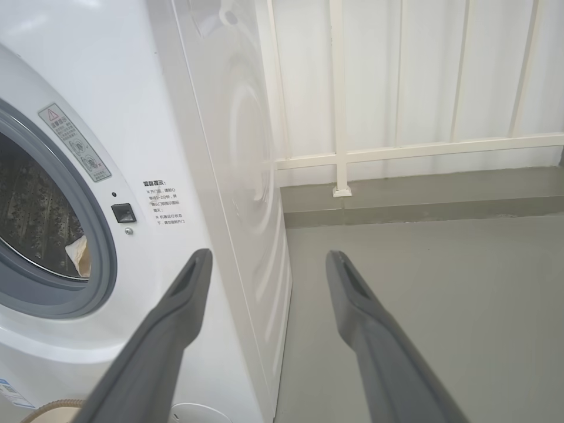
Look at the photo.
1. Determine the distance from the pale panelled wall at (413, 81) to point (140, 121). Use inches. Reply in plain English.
Best guess: 43 inches.
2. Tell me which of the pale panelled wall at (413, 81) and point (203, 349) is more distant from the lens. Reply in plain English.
The pale panelled wall at (413, 81) is the more distant one.
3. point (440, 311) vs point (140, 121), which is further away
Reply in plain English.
I think point (440, 311).
